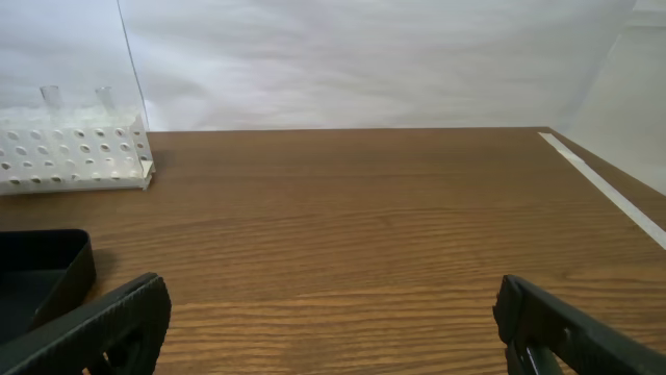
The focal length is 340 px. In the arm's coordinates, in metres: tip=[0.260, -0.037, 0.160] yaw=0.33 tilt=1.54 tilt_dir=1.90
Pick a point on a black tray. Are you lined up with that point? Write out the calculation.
Black tray: pixel (47, 265)
Spot straight below the gripper: below the picture
Offset right in the picture ≈ -0.263 m
Offset up in the picture ≈ 0.161 m
Picture right, in the arm's axes = (cos(yaw), sin(yaw)) = (cos(0.33), sin(0.33)) = (0.946, 0.324)
Picture up, in the arm's axes = (-sin(yaw), cos(yaw)) = (-0.324, 0.946)
Move = offset right * picture right + offset up * picture up = -0.263 * (0.946, 0.324) + 0.161 * (-0.324, 0.946) = (-0.301, 0.067) m
Goal = tip + move = (0.260, -0.037) + (-0.301, 0.067) = (-0.041, 0.030) m
Length of the move = sqrt((-0.301)^2 + 0.067^2) = 0.308 m
Lined up (within 0.02 m)? 0.308 >= 0.02, so no
